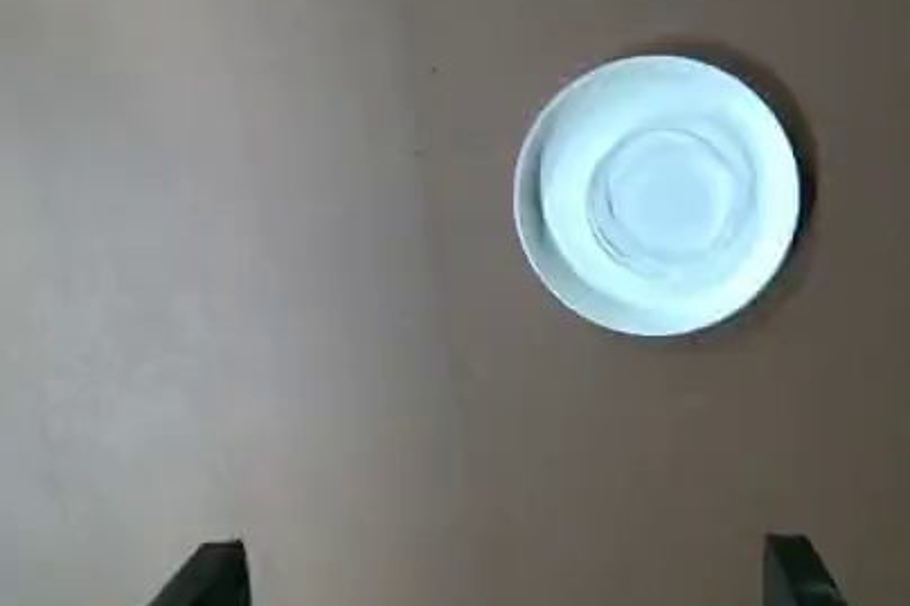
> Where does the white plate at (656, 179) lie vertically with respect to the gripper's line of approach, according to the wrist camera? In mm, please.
46 millimeters up
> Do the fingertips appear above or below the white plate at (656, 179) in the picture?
below
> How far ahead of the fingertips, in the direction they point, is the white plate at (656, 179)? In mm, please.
about 431 millimeters
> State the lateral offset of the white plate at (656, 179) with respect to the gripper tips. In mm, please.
70 millimeters to the right
